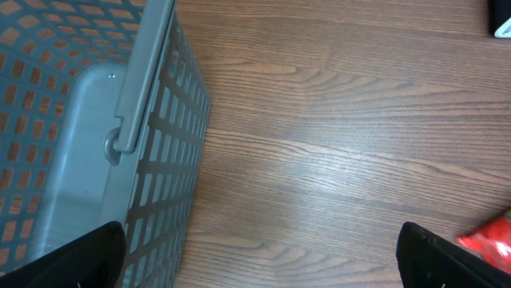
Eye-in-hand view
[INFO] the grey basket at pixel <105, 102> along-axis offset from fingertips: 35.8cm
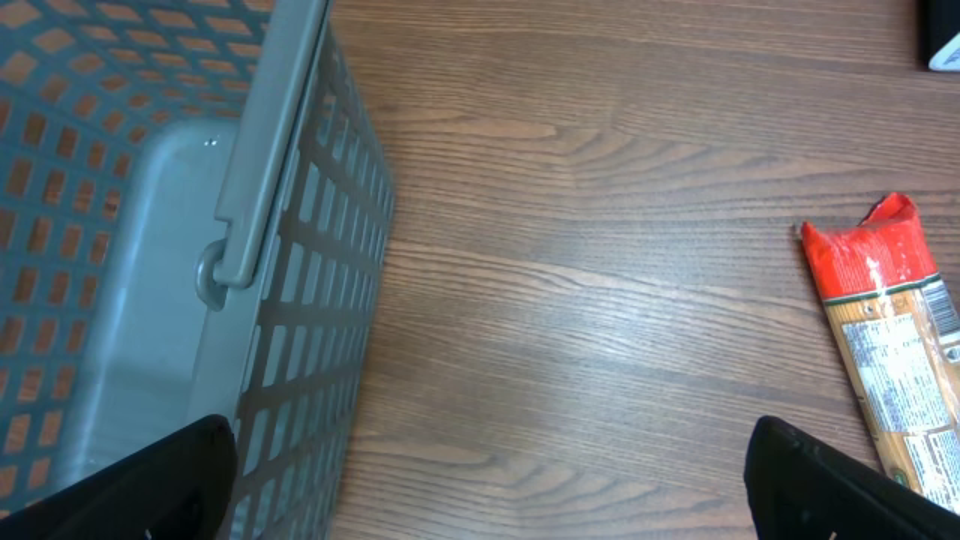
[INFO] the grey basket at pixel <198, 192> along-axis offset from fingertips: 35.8cm
